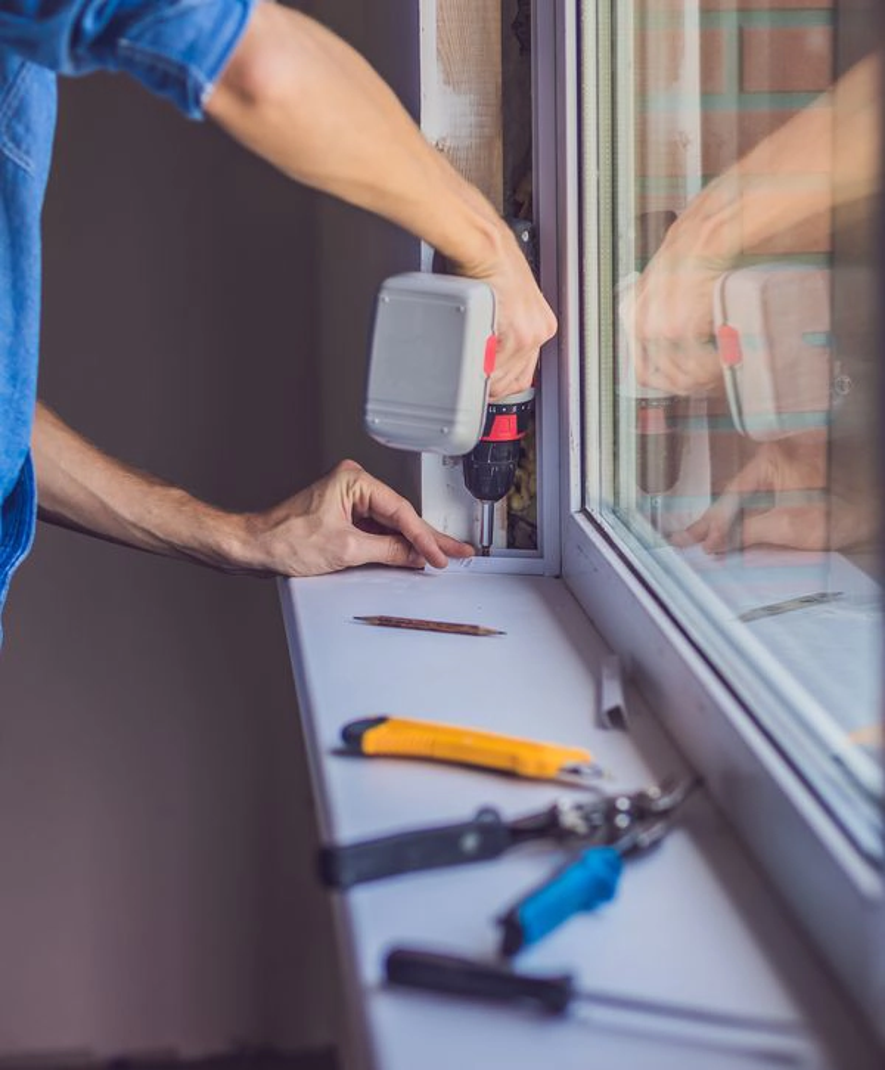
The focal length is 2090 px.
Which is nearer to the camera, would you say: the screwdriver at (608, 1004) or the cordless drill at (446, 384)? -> the screwdriver
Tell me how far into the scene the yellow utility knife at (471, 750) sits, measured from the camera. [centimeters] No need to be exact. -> 130 centimeters
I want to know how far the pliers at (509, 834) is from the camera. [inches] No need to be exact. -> 47 inches
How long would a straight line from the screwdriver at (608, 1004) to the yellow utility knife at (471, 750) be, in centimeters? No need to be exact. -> 27 centimeters
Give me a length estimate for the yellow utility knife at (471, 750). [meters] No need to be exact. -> 0.16 meters
